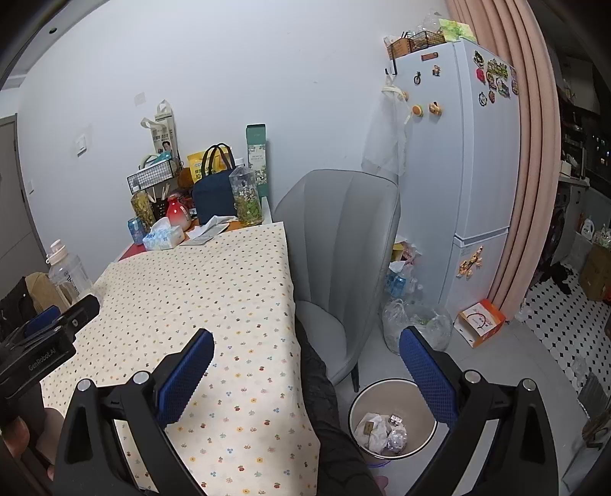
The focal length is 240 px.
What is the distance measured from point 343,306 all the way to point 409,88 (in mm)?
1046

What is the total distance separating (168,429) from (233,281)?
1.148 ft

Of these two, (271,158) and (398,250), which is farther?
(398,250)

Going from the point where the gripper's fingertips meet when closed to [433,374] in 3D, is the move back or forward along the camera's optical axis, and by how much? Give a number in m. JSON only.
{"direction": "back", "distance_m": 0.055}

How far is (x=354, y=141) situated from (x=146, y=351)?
123.0 cm

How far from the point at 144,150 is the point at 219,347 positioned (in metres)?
1.138

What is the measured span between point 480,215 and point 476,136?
352mm

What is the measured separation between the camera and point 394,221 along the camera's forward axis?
514 mm

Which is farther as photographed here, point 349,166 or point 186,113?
point 349,166

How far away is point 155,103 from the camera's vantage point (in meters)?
0.795

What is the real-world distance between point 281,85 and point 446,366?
1.227 metres

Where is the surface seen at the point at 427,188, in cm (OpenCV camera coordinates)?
(58.4, -35.2, 97.8)

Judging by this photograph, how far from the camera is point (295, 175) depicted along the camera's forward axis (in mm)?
1142

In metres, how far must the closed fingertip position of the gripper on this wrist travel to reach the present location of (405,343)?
0.055

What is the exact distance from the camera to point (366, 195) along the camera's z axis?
59.8cm

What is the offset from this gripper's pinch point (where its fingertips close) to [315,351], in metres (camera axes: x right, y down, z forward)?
(0.027, 0.214, 0.492)

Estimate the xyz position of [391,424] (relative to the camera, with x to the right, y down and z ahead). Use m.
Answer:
(0.299, 0.560, 0.626)

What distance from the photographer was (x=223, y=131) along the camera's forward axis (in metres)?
0.962

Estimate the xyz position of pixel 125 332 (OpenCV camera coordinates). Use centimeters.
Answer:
(-39.3, 15.6, 38.5)

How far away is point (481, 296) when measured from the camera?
111.0cm

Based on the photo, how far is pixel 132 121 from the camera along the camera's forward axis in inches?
31.58

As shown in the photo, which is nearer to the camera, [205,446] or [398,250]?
[205,446]

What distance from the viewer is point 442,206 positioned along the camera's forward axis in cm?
91.4

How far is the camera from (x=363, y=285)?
0.565m

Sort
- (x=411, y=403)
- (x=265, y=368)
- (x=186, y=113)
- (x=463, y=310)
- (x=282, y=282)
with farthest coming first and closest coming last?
(x=463, y=310), (x=186, y=113), (x=411, y=403), (x=282, y=282), (x=265, y=368)

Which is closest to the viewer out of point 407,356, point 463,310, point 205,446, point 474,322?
point 407,356

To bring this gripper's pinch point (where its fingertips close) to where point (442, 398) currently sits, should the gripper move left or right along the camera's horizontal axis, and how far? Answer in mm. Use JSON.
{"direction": "right", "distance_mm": 49}
